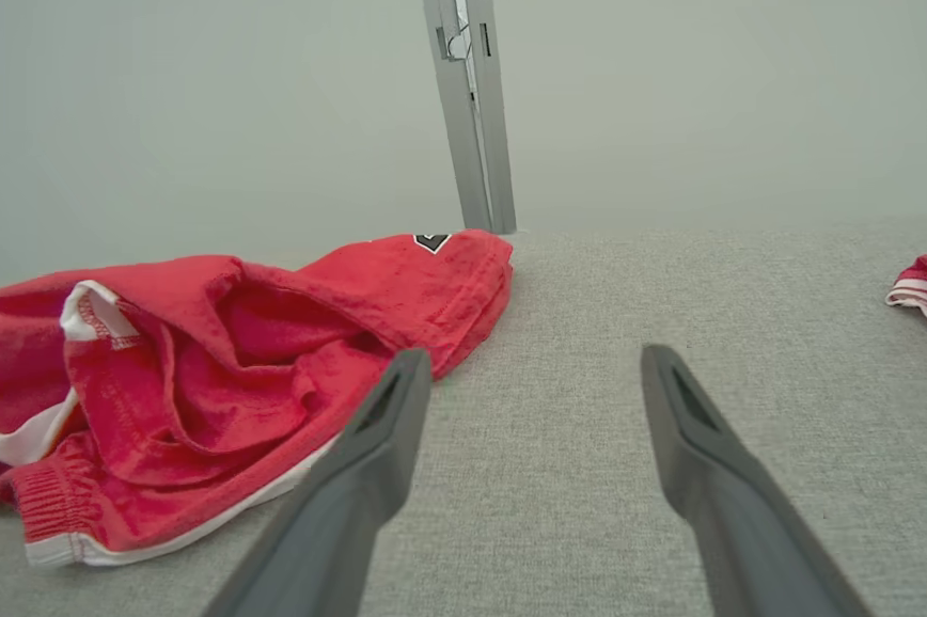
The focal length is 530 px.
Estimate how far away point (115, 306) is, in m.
0.217
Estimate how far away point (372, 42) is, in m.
0.635
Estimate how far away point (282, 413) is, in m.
0.228
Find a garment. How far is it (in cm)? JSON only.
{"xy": [128, 395], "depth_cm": 21.7}
